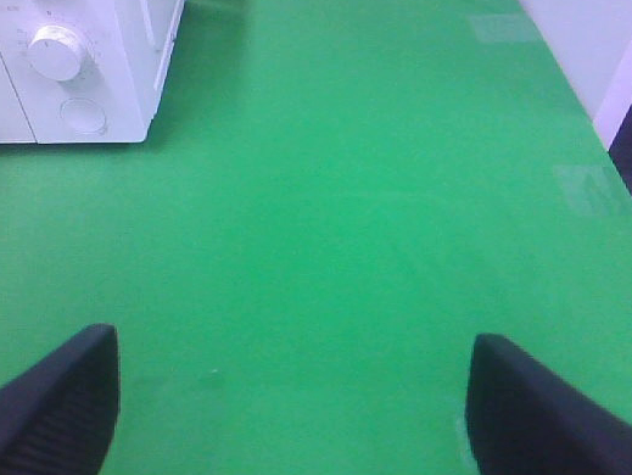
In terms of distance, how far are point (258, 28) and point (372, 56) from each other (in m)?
0.129

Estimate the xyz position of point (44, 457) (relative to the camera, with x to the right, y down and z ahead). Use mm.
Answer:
(-38, 31, 86)

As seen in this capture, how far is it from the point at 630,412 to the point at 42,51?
0.444 m

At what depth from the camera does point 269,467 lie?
0.346 m

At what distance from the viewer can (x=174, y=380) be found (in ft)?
1.243

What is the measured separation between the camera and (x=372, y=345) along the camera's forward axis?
1.300ft

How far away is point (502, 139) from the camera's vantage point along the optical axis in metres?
0.530

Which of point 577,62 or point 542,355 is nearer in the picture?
point 542,355

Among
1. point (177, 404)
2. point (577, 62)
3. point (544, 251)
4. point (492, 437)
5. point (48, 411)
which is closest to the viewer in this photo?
point (48, 411)

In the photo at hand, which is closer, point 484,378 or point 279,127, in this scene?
point 484,378

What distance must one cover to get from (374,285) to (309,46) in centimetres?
30.4

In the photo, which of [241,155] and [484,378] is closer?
[484,378]

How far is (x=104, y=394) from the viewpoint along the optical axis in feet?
0.357

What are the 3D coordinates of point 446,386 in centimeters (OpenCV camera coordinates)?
(7.9, 9.1, 37.8)

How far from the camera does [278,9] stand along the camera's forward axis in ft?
2.193

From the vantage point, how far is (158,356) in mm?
389

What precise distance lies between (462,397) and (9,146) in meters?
0.416

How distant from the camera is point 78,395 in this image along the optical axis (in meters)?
0.096

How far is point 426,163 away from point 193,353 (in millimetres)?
248

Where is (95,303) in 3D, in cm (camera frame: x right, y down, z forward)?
(-15.0, 4.5, 41.4)

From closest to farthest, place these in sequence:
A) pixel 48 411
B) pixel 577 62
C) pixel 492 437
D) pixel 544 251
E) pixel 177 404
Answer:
pixel 48 411, pixel 492 437, pixel 177 404, pixel 544 251, pixel 577 62

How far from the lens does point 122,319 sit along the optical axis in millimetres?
406

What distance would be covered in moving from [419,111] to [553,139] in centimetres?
11.6
